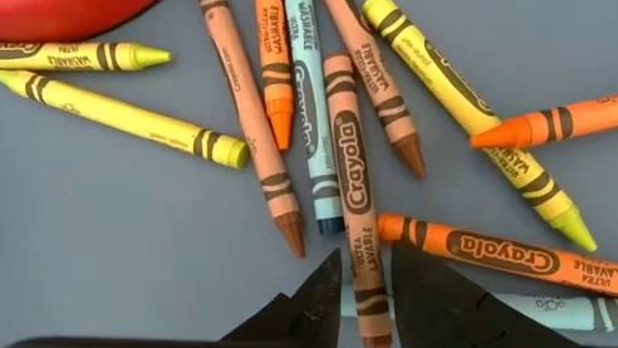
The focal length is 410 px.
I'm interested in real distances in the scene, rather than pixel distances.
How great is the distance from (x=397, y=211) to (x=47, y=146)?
116mm

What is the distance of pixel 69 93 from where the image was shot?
0.423 feet

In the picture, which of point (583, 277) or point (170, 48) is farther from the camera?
point (170, 48)

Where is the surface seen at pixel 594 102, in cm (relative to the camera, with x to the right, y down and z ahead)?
(7.3, -1.8, 10.2)

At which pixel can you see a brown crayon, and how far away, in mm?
(354, 230), 107 mm

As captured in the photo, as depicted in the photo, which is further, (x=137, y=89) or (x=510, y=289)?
(x=137, y=89)

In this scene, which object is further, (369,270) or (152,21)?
(152,21)

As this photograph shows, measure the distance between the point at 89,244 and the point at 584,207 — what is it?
0.148 m

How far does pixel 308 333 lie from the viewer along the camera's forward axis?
2.33 inches

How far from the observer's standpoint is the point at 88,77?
13.6cm

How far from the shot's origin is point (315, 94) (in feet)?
0.386

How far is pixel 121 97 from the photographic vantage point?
0.438 feet

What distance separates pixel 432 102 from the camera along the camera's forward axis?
0.118m

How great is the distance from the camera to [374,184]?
0.118 meters

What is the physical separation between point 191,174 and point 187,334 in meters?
0.049

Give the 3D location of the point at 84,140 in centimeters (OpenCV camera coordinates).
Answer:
(-7.3, -1.1, 13.4)

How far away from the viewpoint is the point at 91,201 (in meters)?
0.132

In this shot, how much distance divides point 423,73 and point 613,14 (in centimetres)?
5.6
